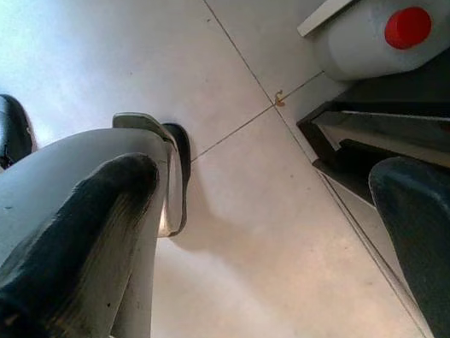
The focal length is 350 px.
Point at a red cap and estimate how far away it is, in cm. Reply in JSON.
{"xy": [406, 28], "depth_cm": 38.0}
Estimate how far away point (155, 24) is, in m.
0.58
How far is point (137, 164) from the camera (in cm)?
9.3
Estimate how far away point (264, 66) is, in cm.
60.8
